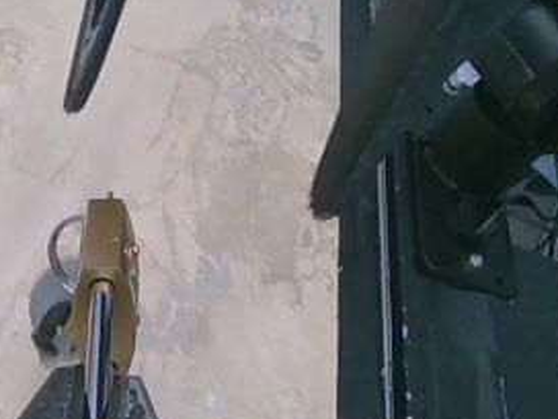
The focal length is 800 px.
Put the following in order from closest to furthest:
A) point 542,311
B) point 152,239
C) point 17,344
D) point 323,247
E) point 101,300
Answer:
point 101,300 < point 17,344 < point 152,239 < point 323,247 < point 542,311

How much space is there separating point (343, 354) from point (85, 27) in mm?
319

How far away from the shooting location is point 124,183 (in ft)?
1.477

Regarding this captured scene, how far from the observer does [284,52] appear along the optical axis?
1.960 ft

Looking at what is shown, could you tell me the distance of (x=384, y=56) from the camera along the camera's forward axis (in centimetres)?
18.5

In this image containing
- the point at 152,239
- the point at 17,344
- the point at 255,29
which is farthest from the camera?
the point at 255,29

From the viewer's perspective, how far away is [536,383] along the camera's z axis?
0.494 metres

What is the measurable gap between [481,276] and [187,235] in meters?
0.193

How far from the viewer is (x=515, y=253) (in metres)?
0.561

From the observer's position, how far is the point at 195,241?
0.449 metres

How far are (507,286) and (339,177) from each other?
0.373m

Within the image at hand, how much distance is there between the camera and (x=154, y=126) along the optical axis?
1.605 ft

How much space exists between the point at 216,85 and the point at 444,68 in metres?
0.377

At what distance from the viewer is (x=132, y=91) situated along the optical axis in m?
0.499

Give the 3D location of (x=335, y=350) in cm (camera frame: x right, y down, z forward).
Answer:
(3.0, 7.8, 44.9)

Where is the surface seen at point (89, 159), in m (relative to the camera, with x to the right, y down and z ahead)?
(-0.108, -0.029, 0.449)

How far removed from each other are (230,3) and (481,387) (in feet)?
1.058

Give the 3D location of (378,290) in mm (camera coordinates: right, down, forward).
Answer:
(58, 49, 496)

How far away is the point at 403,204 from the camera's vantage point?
545 mm

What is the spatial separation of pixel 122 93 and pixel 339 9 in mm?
242

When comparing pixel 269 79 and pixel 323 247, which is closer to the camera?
pixel 323 247

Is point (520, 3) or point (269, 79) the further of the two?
point (269, 79)

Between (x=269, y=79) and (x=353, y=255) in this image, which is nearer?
(x=353, y=255)
